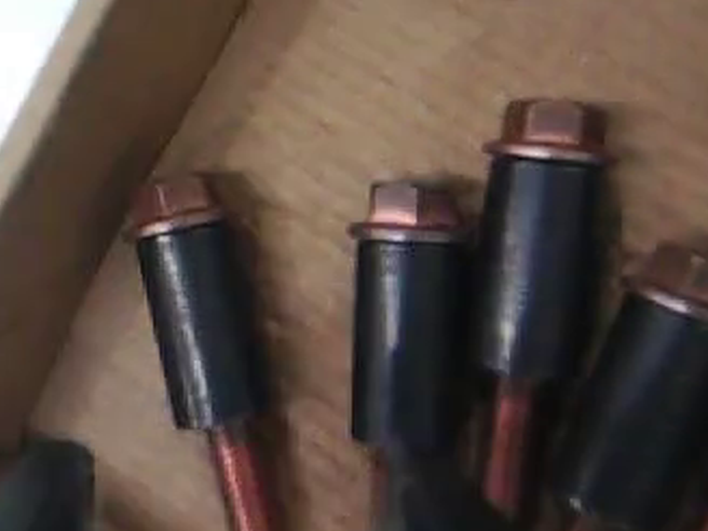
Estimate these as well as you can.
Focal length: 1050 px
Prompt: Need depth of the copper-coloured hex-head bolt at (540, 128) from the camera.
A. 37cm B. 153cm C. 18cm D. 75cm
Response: C

